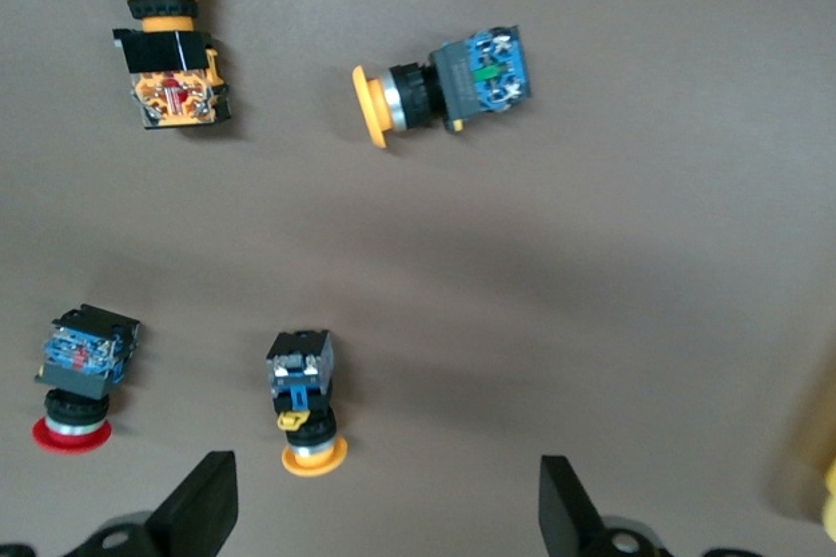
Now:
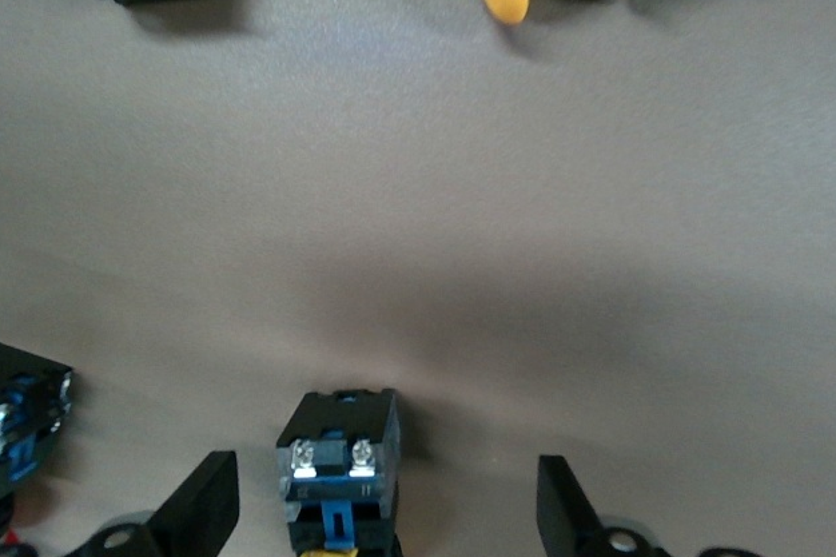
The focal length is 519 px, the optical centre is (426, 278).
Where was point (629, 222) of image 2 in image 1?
[454, 241]
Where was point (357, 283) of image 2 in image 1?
[307, 272]
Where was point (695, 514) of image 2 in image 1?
[498, 397]
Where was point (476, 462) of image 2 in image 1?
[376, 370]
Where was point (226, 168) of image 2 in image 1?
[232, 210]
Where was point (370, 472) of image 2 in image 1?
[315, 371]
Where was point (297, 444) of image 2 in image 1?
[276, 357]
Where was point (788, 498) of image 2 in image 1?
[546, 387]
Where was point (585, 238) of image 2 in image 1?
[431, 249]
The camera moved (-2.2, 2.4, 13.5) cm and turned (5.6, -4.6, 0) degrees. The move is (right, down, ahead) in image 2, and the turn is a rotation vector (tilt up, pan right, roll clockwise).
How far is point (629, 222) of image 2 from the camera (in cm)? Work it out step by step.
In image 1: (454, 241)
Lens distortion: small
Corrected for the turn = (454, 241) rotated by (-5.6, 4.6, 0) degrees = (496, 292)
Parallax in x = 496 - 629 = -133 px
Pixels from centre = 496 - 426 = 70 px
Depth = (focal length · move right - pixels from centre · move ahead) / parallax = (519 · (-2.2) - 70 · 13.5) / (-133) = (-1141.8 - 945) / (-133) = -2086.8 / (-133) = 15.7 cm
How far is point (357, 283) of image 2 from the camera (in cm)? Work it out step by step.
In image 1: (307, 272)
Lens distortion: small
Corrected for the turn = (307, 272) rotated by (-5.6, 4.6, 0) degrees = (350, 323)
Parallax in y = 323 - 283 = 40 px
Pixels from centre = 323 - 278 = 45 px
Depth = (focal length · move down - pixels from centre · move ahead) / parallax = (519 · 2.4 - 45 · 13.5) / 40 = (1245.6 - 607.5) / 40 = 638.1 / 40 = 16.0 cm
